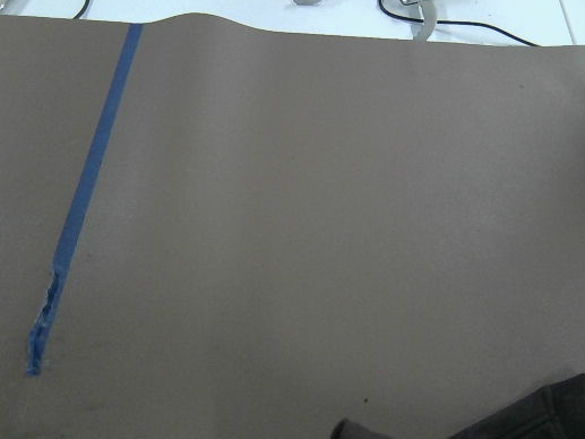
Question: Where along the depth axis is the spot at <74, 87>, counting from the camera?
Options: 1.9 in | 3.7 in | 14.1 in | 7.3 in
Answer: 14.1 in

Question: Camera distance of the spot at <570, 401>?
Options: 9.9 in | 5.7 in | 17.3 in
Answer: 9.9 in

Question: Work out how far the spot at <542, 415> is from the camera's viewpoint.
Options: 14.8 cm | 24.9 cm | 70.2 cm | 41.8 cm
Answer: 24.9 cm

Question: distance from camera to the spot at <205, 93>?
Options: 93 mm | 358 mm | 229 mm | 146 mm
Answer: 358 mm

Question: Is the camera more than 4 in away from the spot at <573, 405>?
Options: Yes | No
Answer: Yes

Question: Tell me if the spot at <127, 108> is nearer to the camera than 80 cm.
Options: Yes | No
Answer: Yes

